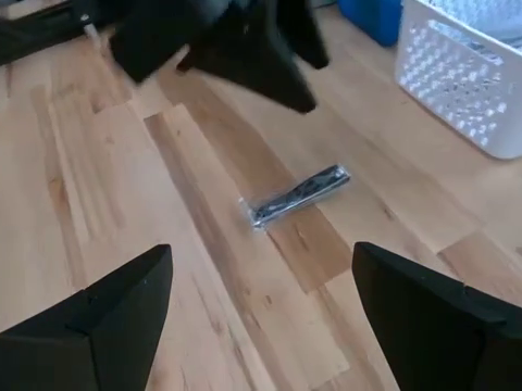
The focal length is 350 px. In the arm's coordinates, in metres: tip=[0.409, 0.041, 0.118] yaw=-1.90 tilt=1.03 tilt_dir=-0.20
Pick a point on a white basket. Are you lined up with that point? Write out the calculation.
White basket: at (485, 66)
Going straight down, the gripper lands at: (294, 356)
Gap right in the picture ~ 0.146 m
Gap up in the picture ~ 0.160 m
Picture right, in the arm's axes = (cos(yaw), sin(yaw)) = (cos(-1.90), sin(-1.90)) = (-0.323, -0.946)
Picture up, in the arm's axes = (-sin(yaw), cos(yaw)) = (0.946, -0.323)
Move = gap right * picture right + gap up * picture up = 0.146 * (-0.323, -0.946) + 0.160 * (0.946, -0.323) = (0.104, -0.190) m
Goal = tip + move = (0.409, 0.041) + (0.104, -0.190) = (0.513, -0.149) m
Length of the move = sqrt(0.104**2 + (-0.190)**2) = 0.217 m
Lined up (within 0.02 m)? 0.217 >= 0.02, so no
